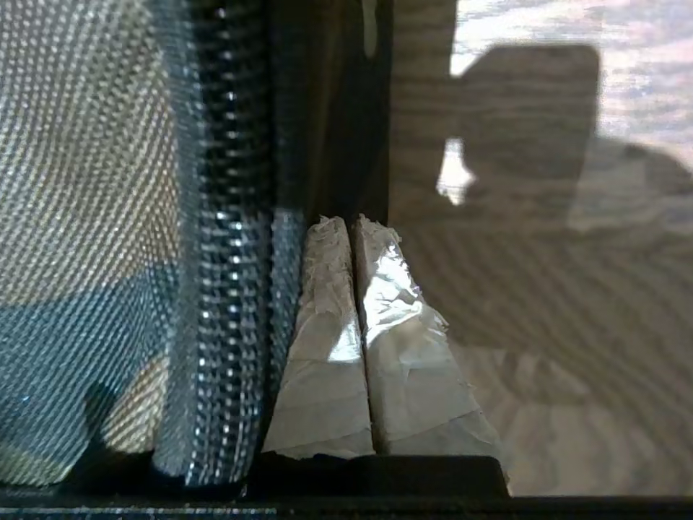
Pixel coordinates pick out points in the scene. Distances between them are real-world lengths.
Going straight from the spot at pixel [596, 143] to the spot at pixel [481, 243] covers 0.059 meters.
The estimated depth of the spot at pixel [662, 211] from the camera is 0.198 meters.
Along the camera's viewing axis, the spot at pixel [394, 162] is 0.205 meters out.
The distance between the lens and the spot at pixel [619, 449] is 0.227 meters.
The picture puts the spot at pixel [481, 243] at a depth of 0.211 meters.
The spot at pixel [663, 262] lies at roughly 0.203 meters from the camera.
